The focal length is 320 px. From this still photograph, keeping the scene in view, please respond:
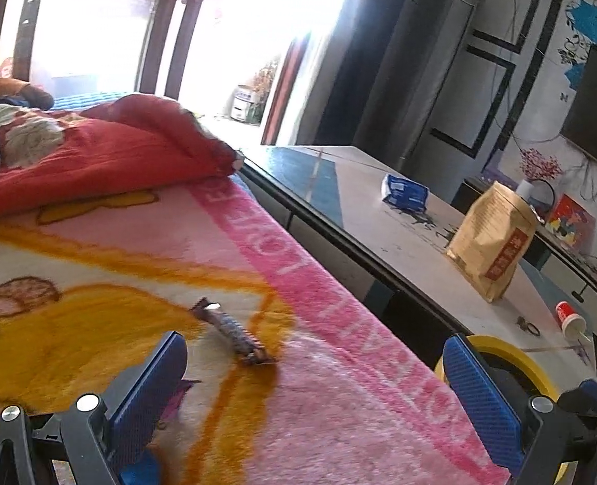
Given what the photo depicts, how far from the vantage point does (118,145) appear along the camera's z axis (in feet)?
1.225

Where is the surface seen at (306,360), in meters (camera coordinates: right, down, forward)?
(0.006, 0.100, 0.258)

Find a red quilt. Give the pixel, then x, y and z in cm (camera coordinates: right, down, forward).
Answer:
(110, 162), at (-24.1, -10.1, 34.6)

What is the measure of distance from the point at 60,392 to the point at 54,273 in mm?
124

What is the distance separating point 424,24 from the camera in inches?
65.42

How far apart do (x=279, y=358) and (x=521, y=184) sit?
2032 mm

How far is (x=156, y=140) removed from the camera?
41.1 centimetres

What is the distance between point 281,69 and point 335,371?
1.936 metres

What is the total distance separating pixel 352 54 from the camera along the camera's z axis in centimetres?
157.6

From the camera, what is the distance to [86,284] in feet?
0.791

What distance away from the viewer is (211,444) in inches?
6.84

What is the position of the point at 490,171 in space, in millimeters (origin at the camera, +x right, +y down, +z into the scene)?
(1353, -515, 1927)

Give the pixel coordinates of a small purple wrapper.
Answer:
(180,398)

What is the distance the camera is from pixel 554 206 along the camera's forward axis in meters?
1.630

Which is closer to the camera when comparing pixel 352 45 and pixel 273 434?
pixel 273 434

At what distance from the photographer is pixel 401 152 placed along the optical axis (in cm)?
210.6

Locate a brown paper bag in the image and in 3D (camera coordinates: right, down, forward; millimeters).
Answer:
(494, 245), at (459, 6, 650)

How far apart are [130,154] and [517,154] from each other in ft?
7.472

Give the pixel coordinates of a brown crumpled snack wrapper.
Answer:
(234, 339)

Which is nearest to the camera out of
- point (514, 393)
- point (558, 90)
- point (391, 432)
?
point (514, 393)

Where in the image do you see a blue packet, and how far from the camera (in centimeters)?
(404, 191), 98.9 centimeters

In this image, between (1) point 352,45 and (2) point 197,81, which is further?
(2) point 197,81

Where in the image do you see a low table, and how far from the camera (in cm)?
[369,230], 79.5 cm
